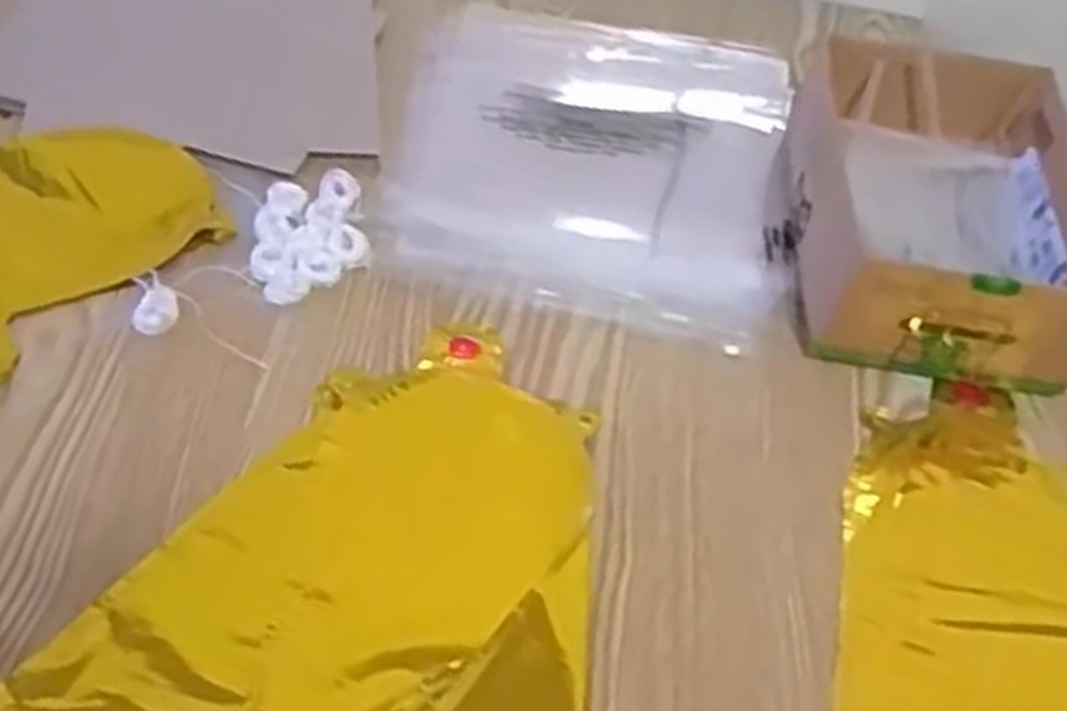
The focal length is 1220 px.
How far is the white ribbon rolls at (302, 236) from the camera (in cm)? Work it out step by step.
Endpoints: (286, 180), (286, 305)
Real span ≈ 6.3 cm
Apparent span = 305 - 180 = 125 px
Distance from the camera = focal length * real span / apparent span = 1220 * 6.3 / 125 = 61.5 cm
